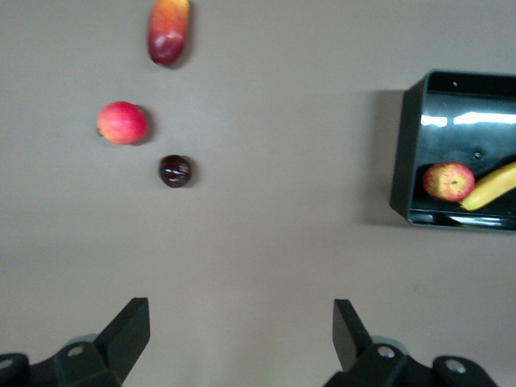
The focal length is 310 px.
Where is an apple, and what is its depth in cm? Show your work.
Position in the image: (448, 181)
Opposite edges: (448, 162), (448, 201)
Size in the image = 201 - 162 = 39 px
Actual size ≈ 6.6 cm
Distance from the camera = focal length × actual size / size in the image = 310 × 6.6 / 39 = 52.5 cm
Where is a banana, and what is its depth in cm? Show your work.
Position in the image: (501, 181)
Opposite edges: (484, 177), (496, 198)
Size in the image = √((496 - 484)² + (198 - 177)²) = 24 px
Actual size ≈ 4.2 cm
Distance from the camera = focal length × actual size / size in the image = 310 × 4.2 / 24 = 54.2 cm
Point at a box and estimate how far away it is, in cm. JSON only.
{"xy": [457, 114], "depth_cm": 56.7}
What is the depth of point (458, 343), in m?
0.630
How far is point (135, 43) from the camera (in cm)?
57.2
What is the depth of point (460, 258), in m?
0.606
